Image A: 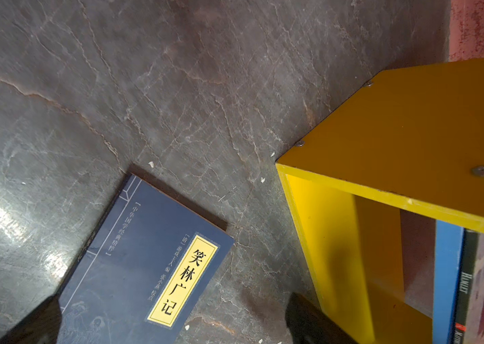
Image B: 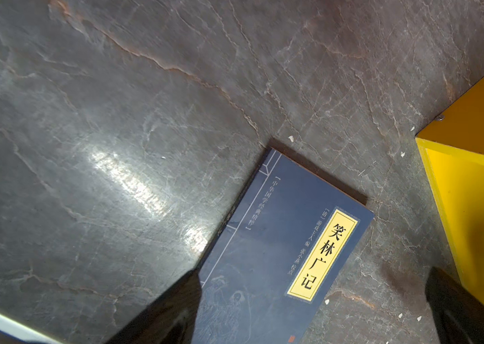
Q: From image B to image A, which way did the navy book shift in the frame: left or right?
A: Left
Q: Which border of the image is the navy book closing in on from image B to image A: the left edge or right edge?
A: Left edge
